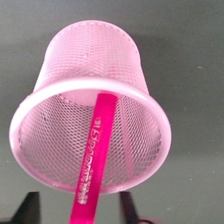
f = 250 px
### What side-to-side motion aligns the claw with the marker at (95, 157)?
Approximately 1.0 cm right.

